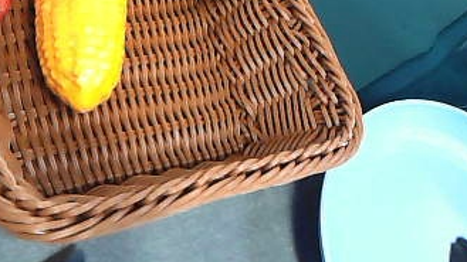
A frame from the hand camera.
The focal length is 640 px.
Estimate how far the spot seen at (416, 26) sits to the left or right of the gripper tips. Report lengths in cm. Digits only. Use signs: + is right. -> 11.5
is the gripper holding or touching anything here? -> No, nothing can be seen held or touched by the gripper.
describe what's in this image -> A brown wicker basket holds a yellow ear of corn and part of something red at the top left, with a light blue plate to the right on a dark grey and teal background.
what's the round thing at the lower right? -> a light blue plate
